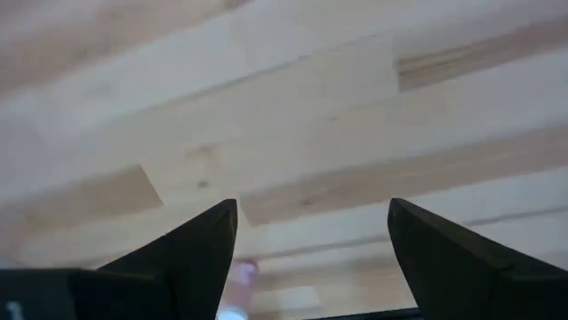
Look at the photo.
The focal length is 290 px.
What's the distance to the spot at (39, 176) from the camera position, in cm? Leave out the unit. 28.5
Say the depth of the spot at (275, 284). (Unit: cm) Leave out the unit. 31.1
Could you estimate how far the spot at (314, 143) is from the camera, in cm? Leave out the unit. 23.3
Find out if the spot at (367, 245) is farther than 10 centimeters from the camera Yes.
